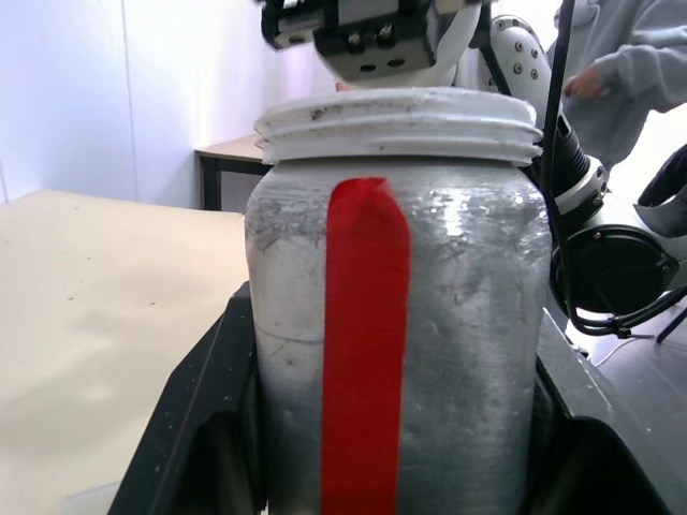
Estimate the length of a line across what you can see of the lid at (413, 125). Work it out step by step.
Real span ~ 4.2 cm
Edge pixels: (256, 124), (535, 127)
Apparent span = sqrt((535 - 256)**2 + (127 - 124)**2) = 279 px
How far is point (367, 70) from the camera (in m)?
0.147
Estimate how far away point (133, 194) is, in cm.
92.4
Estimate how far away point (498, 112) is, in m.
0.060
